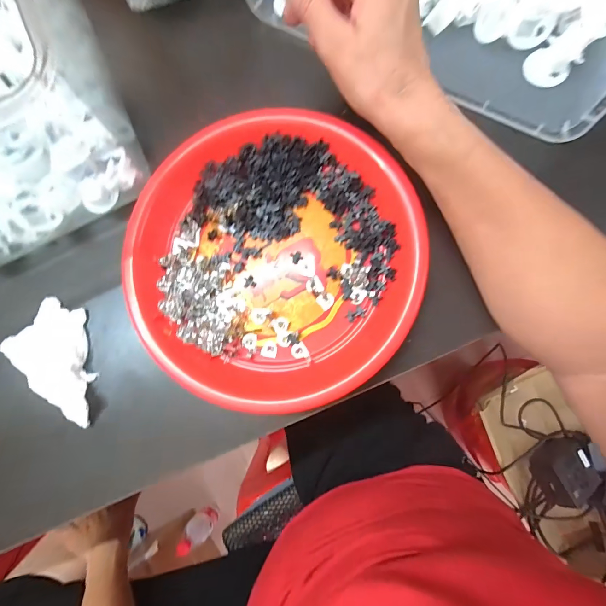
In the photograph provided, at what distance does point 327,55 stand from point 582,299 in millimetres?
216

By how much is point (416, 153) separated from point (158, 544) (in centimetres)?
95.1

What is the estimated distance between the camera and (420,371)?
0.953m

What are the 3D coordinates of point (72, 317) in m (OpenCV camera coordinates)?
(-0.200, 0.012, 0.308)

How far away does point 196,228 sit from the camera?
301 mm

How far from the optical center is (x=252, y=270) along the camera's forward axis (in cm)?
28.8

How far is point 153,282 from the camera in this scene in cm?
28.6

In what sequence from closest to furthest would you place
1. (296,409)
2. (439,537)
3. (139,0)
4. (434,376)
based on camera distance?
(296,409), (439,537), (139,0), (434,376)

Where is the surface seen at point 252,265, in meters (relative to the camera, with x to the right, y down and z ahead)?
(-0.041, -0.032, 0.289)

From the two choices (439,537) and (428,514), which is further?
(428,514)

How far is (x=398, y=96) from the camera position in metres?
0.214

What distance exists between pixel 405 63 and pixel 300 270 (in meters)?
0.153

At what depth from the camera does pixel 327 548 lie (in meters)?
0.316

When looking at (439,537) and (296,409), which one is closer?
(296,409)

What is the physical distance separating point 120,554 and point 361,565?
0.338 meters

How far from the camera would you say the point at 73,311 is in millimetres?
310

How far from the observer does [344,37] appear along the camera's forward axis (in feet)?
0.695

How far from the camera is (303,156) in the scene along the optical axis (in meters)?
0.280

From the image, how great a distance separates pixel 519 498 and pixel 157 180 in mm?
652

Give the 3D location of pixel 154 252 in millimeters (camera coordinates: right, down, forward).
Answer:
(-123, -42, 291)

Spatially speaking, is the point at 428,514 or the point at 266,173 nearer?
the point at 266,173

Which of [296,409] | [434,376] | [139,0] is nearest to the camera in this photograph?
[296,409]

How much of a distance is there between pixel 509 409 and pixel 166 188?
0.627 m
